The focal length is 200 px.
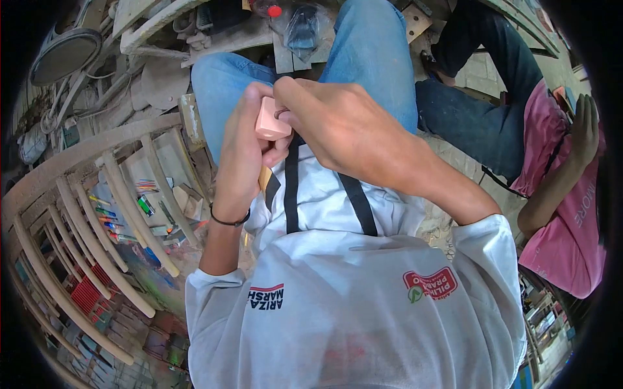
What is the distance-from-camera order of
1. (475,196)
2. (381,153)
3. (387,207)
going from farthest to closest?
(387,207) → (475,196) → (381,153)

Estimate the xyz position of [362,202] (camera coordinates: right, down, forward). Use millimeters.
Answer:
(79, 4, 279)

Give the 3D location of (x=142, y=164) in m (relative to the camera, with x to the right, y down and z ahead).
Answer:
(-0.646, -0.140, 0.573)

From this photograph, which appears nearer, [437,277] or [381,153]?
[381,153]

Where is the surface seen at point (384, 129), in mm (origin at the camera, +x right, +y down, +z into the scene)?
(54, -49, 127)

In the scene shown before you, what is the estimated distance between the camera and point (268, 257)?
26.4 cm

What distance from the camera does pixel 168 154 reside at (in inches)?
21.98

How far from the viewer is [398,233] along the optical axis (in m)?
0.298

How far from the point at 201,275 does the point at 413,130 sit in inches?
16.41

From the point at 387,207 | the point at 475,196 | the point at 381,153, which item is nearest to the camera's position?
the point at 381,153

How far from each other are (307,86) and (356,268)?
0.208 m

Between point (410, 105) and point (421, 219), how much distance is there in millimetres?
199

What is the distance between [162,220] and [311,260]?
2.385ft

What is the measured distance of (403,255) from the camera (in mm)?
224

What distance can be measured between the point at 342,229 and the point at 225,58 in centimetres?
40.5

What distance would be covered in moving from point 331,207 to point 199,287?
0.252m

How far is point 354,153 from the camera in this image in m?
0.128

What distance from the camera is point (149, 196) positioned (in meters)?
0.622

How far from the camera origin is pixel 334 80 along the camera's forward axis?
0.917ft

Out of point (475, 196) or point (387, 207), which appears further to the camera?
point (387, 207)

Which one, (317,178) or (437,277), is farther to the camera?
(317,178)

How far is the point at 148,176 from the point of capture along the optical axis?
1.932 ft

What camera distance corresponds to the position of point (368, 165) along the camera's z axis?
13.5 centimetres
